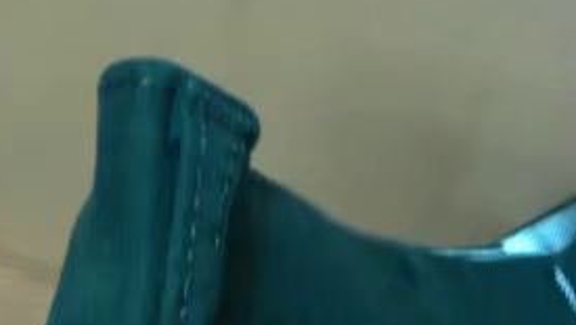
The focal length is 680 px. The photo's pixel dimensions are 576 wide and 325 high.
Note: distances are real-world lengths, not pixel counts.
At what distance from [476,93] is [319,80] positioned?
8.5 cm

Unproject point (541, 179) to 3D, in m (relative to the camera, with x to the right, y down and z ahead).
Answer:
(0.139, 0.009, 0.423)

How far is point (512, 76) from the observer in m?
0.382

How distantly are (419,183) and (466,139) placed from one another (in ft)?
0.152

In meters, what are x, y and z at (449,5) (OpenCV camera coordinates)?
(0.078, -0.079, 0.362)

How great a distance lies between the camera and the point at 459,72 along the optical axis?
0.388 meters

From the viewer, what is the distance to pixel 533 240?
425mm

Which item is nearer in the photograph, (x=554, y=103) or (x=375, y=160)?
(x=554, y=103)

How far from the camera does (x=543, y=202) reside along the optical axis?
43.4 cm

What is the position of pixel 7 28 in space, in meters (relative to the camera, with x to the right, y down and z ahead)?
(-0.201, -0.096, 0.457)

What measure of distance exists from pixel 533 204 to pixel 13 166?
408mm

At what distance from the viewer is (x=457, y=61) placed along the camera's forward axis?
0.384 m

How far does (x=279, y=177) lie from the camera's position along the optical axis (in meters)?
0.483

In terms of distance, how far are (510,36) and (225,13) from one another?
0.151 meters

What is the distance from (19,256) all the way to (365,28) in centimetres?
47.2

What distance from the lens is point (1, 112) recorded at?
0.525m

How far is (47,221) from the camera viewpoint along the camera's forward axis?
24.30 inches

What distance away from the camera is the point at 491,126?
0.407m

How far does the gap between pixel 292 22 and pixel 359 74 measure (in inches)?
1.94
